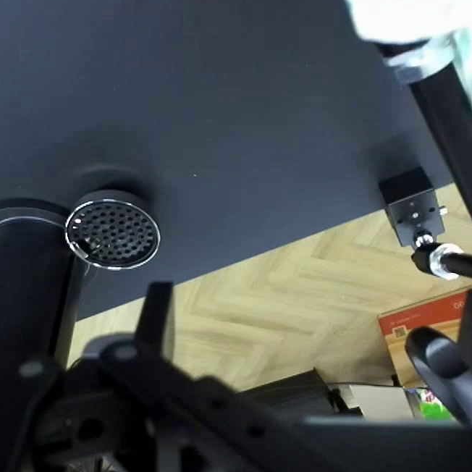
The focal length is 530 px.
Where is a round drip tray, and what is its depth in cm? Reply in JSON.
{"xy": [113, 230], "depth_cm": 51.2}
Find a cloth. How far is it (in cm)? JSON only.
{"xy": [468, 32], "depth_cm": 21.5}
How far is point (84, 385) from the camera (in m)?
0.11
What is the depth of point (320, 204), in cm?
54.3
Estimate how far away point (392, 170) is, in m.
0.52
